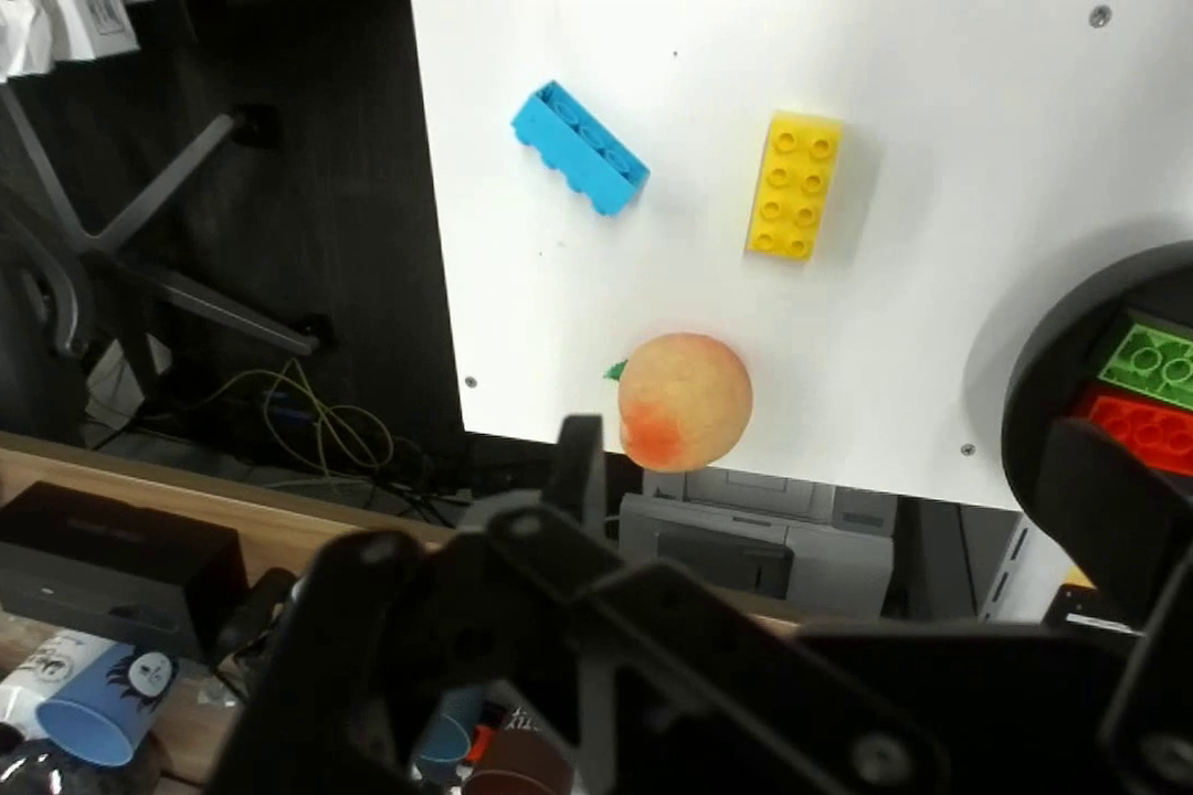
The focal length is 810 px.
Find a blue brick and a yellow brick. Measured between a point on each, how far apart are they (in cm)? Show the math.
Blue brick: at (582, 149), depth ≈ 37.9 cm
Yellow brick: at (794, 188), depth ≈ 38.0 cm
Offset across the image ≈ 10.1 cm
Depth offset = 38.0 - 37.9 = 0.1 cm
Straight-line distance = √(offset across the image² + depth offset²) = √(10.1² + 0.1²) = 10.1 cm
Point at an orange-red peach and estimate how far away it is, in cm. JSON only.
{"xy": [685, 404], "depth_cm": 40.3}
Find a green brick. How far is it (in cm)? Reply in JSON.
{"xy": [1182, 366], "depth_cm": 39.5}
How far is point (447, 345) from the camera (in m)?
1.524
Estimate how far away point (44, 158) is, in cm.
132.5
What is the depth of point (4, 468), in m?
0.785
